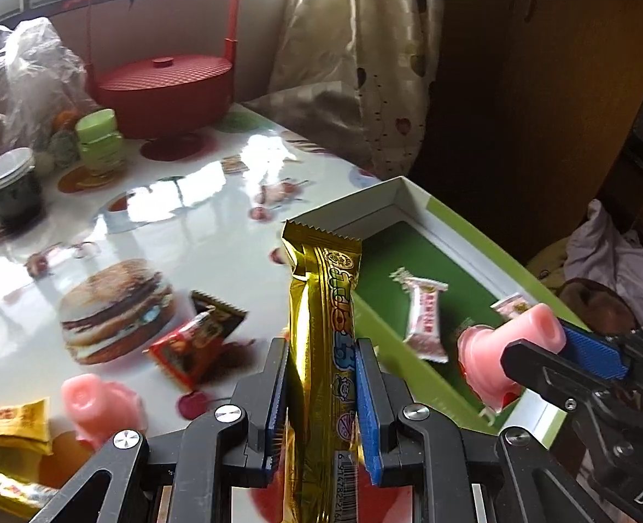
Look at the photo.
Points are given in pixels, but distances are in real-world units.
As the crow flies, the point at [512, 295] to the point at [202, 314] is 24.6 cm.
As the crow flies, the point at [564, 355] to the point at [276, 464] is 14.0 cm.
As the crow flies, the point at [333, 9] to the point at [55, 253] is 72.0 cm.
